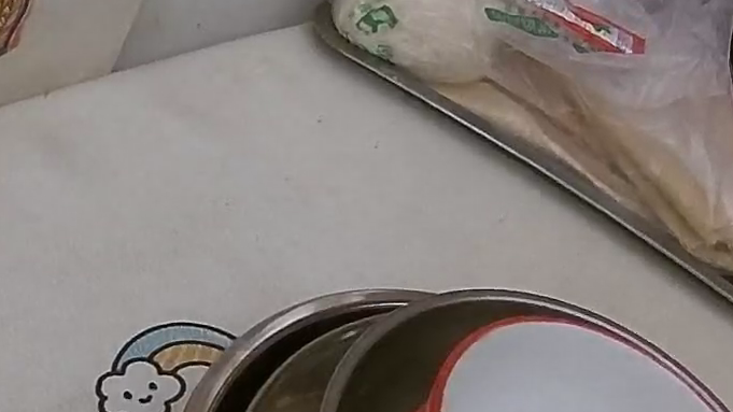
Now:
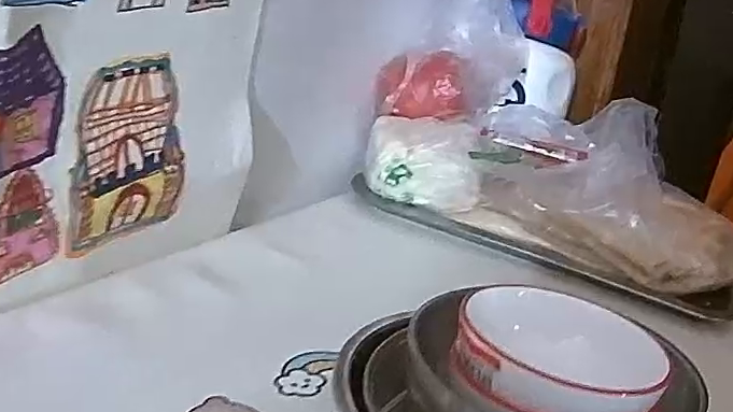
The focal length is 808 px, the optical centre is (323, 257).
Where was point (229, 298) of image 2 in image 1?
[71, 197]
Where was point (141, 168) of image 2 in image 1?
out of view
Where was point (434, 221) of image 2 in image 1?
[416, 90]
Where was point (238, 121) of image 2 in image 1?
out of view
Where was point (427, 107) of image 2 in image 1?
out of view
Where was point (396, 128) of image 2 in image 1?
out of view
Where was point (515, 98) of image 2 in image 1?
out of view
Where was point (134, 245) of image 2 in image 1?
out of view
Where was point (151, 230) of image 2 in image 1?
out of view
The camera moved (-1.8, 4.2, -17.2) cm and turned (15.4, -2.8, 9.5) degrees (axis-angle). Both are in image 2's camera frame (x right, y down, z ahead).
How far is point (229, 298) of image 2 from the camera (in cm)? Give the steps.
Same point in image 1: (71, 197)
Lens distortion: too large to triangulate
Depth ≈ 43.5 cm
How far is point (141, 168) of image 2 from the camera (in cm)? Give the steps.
Same point in image 1: out of view, so can't triangulate
Depth ≈ 42.5 cm
